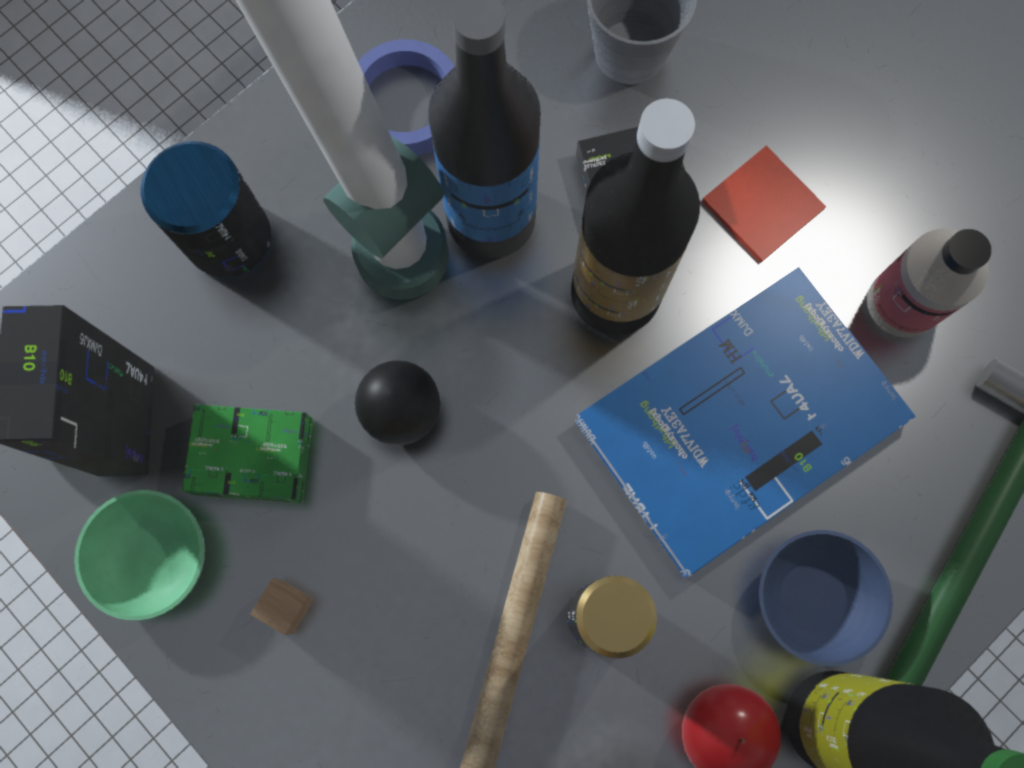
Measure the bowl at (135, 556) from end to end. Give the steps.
Actual size ≈ 9.6 cm
Edges: (79, 584), (198, 525)
Size in pixels = √((198 - 79)² + (584 - 525)²) = 133 px
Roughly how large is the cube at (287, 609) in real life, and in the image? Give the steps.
Actual size ≈ 3.5 cm
Edges: (262, 595), (302, 618)
Size in pixels = √((302 - 262)² + (618 - 595)²) = 46 px
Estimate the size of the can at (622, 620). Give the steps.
Actual size ≈ 5.6 cm
Edges: (574, 596), (652, 635)
Size in pixels = √((652 - 574)² + (635 - 596)²) = 87 px
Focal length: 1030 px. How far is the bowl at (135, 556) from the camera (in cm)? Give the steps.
Depth = focal length × actual size / size in pixels = 1030 × 9.6 / 133 = 74.3 cm
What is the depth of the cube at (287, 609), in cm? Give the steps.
Depth = focal length × actual size / size in pixels = 1030 × 3.5 / 46 = 78.4 cm
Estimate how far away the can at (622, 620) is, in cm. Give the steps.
Depth = focal length × actual size / size in pixels = 1030 × 5.6 / 87 = 66.3 cm
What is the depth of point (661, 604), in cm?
80.4
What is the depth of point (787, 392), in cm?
81.4
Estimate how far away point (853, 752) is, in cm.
62.6
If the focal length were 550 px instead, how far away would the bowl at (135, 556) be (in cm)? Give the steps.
Depth = focal length × actual size / size in pixels = 550 × 9.6 / 133 = 39.7 cm
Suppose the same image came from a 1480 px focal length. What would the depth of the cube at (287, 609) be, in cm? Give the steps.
Depth = focal length × actual size / size in pixels = 1480 × 3.5 / 46 = 112.6 cm
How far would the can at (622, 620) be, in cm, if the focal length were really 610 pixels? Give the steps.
Depth = focal length × actual size / size in pixels = 610 × 5.6 / 87 = 39.3 cm
